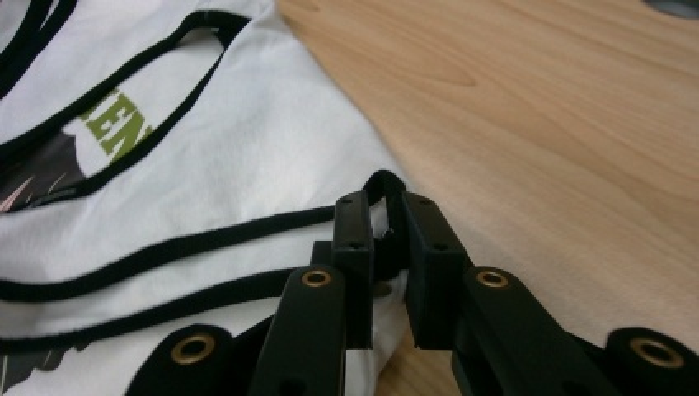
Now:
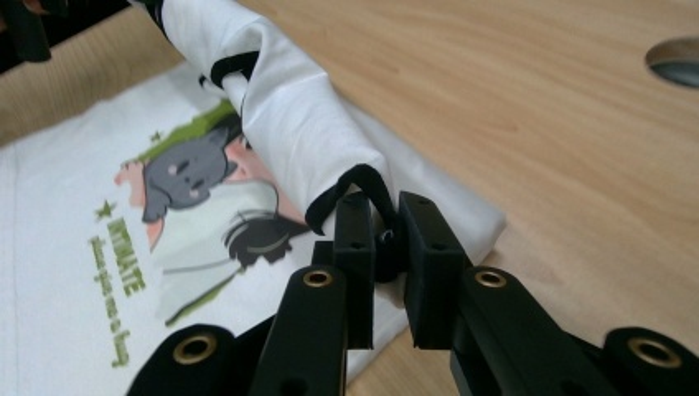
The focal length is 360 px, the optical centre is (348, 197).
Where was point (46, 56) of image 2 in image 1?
out of view
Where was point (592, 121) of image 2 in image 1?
[569, 68]
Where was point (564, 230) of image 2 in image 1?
[541, 225]
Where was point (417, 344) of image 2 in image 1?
on the gripper
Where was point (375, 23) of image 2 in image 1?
out of view
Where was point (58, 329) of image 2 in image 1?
out of view
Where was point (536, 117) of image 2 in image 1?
[498, 66]
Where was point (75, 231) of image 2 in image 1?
out of view
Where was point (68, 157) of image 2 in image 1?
out of view
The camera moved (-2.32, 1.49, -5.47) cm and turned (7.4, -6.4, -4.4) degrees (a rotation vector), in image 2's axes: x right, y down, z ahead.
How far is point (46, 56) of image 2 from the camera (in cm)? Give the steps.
Same point in image 1: out of view, so can't triangulate
Depth by eye ≈ 31.2 cm
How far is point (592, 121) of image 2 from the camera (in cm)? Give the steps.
Same point in image 1: (569, 68)
Lens distortion: small
Without the rotation = (569, 68) rotated by (-7.4, 6.4, 4.4) degrees = (627, 130)
Parallax in x = 627 - 592 = 35 px
Pixels from centre = 627 - 348 = 279 px
Depth = (focal length × move right - pixels from centre × move ahead) / parallax = (360 × (-2.32) - 279 × (-5.47)) / 35 = (-835.2 - (-1526.13)) / 35 = 690.93 / 35 = 19.7 cm
